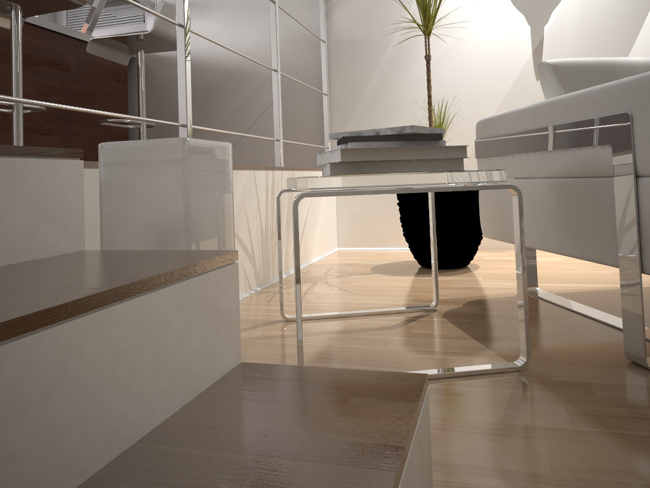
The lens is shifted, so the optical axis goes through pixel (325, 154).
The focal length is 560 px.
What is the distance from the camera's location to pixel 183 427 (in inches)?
21.9

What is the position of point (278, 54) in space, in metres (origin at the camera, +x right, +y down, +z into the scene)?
(-0.20, -0.43, 2.40)

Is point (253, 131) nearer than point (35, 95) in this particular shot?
No

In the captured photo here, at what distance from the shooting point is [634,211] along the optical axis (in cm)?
109

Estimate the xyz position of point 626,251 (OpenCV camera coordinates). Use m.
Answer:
(0.60, 0.19, 1.12)

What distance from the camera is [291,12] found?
10.5 ft

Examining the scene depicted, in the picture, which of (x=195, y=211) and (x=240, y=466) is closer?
(x=240, y=466)

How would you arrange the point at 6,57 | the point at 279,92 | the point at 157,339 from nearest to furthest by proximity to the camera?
the point at 157,339 → the point at 279,92 → the point at 6,57

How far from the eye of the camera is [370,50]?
3069 millimetres

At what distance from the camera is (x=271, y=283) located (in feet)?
6.99

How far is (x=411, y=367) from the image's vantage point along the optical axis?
114 cm

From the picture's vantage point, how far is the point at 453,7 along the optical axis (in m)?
2.95

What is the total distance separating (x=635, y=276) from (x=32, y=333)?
1073 millimetres

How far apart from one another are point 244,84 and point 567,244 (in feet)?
7.57

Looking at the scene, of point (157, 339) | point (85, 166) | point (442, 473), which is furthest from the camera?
point (85, 166)

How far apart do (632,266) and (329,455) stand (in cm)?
86

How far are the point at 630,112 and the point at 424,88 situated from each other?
6.24 feet

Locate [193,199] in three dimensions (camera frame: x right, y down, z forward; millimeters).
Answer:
(-238, 81, 1008)

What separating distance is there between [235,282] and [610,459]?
56cm

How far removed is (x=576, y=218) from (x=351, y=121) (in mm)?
1879

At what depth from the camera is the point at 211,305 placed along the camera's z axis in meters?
0.68

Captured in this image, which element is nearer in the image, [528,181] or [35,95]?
[528,181]

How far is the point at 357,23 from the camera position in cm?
310
